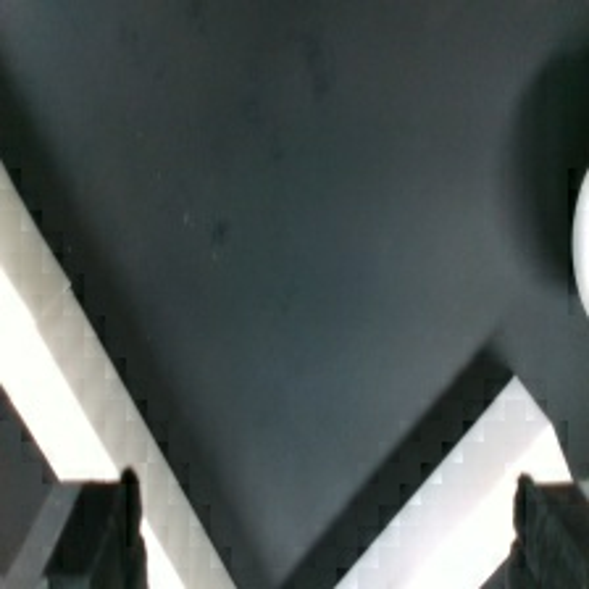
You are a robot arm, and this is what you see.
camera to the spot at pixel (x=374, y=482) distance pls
Along the camera's viewing axis, the spot at pixel (x=374, y=482) is 21.4 cm out.
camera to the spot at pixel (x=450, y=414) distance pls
Along the camera's viewing axis, the spot at pixel (x=450, y=414) is 20.9 cm out.
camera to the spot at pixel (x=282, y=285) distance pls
Along the camera's viewing axis, the spot at pixel (x=282, y=285) is 19.5 cm out.
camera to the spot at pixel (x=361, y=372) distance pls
Along the camera's viewing axis, the spot at pixel (x=361, y=372) is 20.4 cm out.
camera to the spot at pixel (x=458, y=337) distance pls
Along the camera's viewing axis, the spot at pixel (x=458, y=337) is 20.3 cm out.
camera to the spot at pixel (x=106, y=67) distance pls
Along the camera's viewing axis, the spot at pixel (x=106, y=67) is 17.6 cm out.
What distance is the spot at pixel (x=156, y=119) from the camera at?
Along the camera's viewing axis, the spot at pixel (x=156, y=119) is 18.1 cm out.
